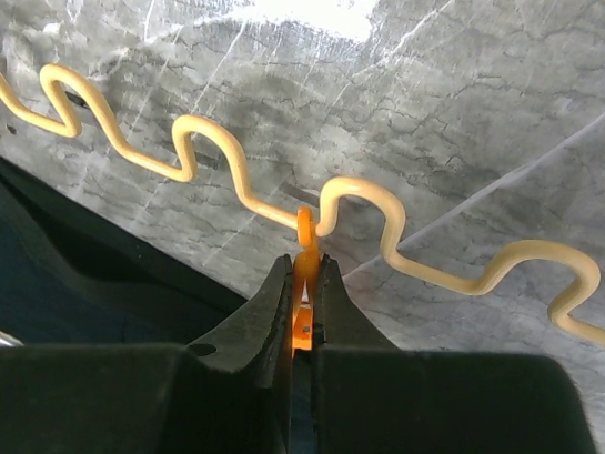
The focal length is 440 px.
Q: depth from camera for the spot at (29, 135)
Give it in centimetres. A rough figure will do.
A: 19 cm.
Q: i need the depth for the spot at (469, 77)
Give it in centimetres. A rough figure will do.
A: 10 cm.
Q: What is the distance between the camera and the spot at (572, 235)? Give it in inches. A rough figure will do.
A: 5 in.
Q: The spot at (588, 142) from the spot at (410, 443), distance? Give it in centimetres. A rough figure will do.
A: 10 cm.
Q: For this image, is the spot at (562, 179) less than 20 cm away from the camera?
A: Yes.
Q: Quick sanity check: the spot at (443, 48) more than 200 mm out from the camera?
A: No.
